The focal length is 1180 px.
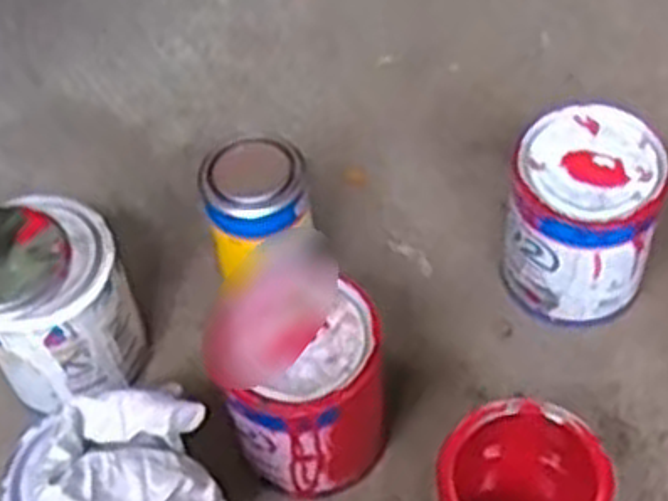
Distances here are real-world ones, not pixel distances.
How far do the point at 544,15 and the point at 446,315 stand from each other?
33.5 centimetres

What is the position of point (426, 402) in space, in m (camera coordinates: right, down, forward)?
(0.066, 0.109, 0.838)

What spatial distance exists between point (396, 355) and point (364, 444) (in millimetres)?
79

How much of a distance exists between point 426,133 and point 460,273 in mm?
150

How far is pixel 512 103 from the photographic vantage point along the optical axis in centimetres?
101.1

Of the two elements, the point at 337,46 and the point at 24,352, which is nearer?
the point at 24,352

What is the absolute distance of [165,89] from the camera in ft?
3.429

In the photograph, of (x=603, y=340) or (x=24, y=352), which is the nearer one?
(x=24, y=352)

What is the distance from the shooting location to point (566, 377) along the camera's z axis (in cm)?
85.4

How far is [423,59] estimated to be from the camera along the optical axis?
1045 millimetres

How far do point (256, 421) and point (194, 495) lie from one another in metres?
0.073

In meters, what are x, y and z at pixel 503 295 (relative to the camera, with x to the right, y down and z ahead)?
(0.129, 0.034, 0.892)

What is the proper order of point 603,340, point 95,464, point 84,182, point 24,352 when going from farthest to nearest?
point 84,182
point 603,340
point 24,352
point 95,464

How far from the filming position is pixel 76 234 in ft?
2.544

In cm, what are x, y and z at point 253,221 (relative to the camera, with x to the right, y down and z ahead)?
(-5.5, -2.0, 80.3)

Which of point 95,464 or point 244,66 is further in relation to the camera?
point 244,66

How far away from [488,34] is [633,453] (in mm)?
414

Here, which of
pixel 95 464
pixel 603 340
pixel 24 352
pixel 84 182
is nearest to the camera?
pixel 95 464

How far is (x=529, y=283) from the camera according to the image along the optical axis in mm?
844

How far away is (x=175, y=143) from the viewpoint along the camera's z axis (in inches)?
39.58

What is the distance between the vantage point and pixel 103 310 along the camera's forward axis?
2.543 feet

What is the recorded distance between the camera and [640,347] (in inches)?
33.92

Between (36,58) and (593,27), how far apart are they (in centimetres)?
50.3
